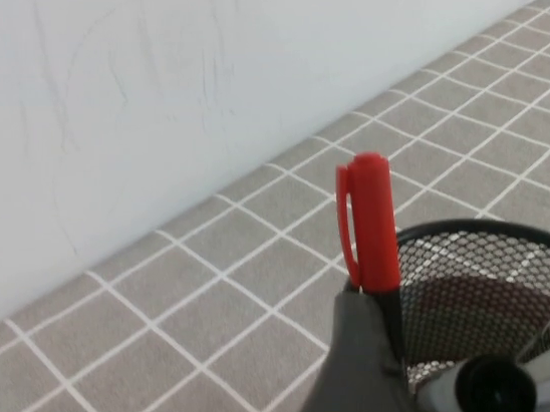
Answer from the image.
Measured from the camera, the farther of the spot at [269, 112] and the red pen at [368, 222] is the spot at [269, 112].
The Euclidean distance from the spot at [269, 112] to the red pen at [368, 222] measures 24.5cm.
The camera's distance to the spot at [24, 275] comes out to 32.5cm.
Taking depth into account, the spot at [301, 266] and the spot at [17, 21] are 18.8cm apart.
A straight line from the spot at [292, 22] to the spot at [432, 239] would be 23.0cm long.
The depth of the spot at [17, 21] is 27.0cm.
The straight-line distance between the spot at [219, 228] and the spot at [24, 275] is 11.3cm.
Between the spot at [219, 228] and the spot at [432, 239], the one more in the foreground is the spot at [432, 239].
